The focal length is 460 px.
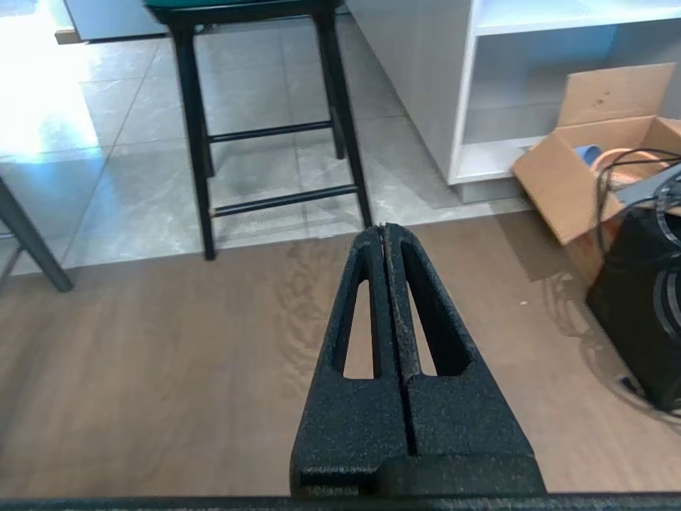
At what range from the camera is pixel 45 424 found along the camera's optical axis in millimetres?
820

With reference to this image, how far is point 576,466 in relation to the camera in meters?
0.722

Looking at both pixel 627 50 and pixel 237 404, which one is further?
pixel 627 50

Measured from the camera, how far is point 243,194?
1300 millimetres

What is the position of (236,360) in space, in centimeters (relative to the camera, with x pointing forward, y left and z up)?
(89.7, 20.3, -20.4)

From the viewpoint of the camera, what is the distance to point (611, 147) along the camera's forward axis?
3.549 feet

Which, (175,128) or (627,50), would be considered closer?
(627,50)

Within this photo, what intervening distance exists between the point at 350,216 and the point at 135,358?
602 millimetres

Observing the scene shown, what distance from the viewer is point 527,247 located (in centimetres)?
108.1

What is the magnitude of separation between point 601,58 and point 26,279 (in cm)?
162.6

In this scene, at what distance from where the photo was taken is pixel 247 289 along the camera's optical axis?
1032 mm

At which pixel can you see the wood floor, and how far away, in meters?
(190, 355), 0.911 meters

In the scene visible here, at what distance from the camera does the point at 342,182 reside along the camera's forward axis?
1.316m

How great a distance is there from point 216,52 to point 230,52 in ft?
0.238

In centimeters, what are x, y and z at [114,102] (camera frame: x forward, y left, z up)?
(178.3, 87.7, 59.4)

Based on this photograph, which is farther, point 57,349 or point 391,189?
point 391,189

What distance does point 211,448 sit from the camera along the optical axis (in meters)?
0.769

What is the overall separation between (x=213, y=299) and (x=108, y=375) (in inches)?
9.90
